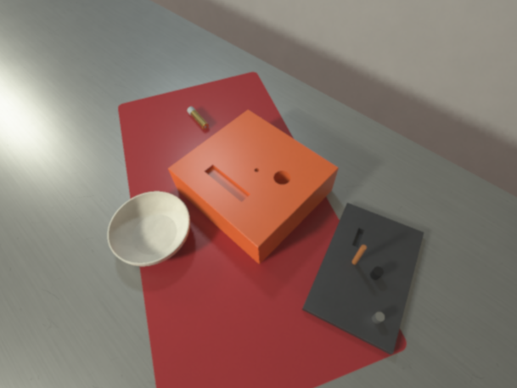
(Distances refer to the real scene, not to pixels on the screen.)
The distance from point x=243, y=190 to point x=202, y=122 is 15.0 cm.
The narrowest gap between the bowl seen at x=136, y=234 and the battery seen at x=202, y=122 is 12.2 cm.
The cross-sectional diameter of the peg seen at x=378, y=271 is 0.9 cm.
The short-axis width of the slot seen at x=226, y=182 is 1.3 cm.
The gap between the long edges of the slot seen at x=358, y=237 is 0.6 cm.
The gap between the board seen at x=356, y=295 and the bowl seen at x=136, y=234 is 13.5 cm.
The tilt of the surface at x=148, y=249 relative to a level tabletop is 0 deg.
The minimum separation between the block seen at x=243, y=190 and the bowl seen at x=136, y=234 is 1.2 cm.
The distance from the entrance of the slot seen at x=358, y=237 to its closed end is 0.6 cm.
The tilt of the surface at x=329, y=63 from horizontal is 90 deg.
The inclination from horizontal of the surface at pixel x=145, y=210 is 32 deg.
